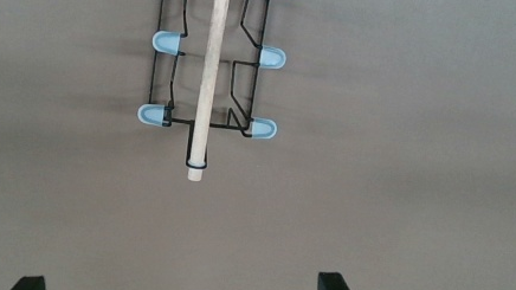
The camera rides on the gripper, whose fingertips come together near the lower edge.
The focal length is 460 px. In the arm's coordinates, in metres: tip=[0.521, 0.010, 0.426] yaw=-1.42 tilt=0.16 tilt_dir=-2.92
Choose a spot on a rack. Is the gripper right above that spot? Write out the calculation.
Rack: pixel (217, 45)
Going straight down, the gripper lands at: (199, 94)
Error right in the image ≈ 0.020 m
Error up in the image ≈ 0.050 m
Image right, in the arm's axes = (cos(yaw), sin(yaw)) = (cos(-1.42), sin(-1.42)) = (0.150, -0.989)
Image up, in the arm's axes = (-sin(yaw), cos(yaw)) = (0.989, 0.150)
Move = error right × image right + error up × image up = 0.020 × (0.150, -0.989) + 0.050 × (0.989, 0.150) = (0.052, -0.012) m
New position = tip + move = (0.521, 0.010) + (0.052, -0.012) = (0.573, -0.002) m
Length of the move = √(0.052² + (-0.012)²) = 0.053 m
Lined up (within 0.02 m)? 0.053 ≥ 0.02, so no
